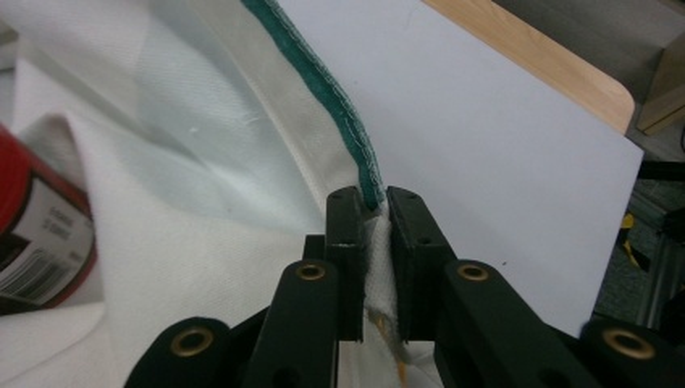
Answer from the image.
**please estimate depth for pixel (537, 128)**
approximately 24.8 cm

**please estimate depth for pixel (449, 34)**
approximately 27.4 cm

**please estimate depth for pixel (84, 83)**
approximately 15.8 cm

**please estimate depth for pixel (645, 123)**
approximately 115.9 cm

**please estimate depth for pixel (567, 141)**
approximately 24.8 cm

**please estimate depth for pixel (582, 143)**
approximately 25.0 cm

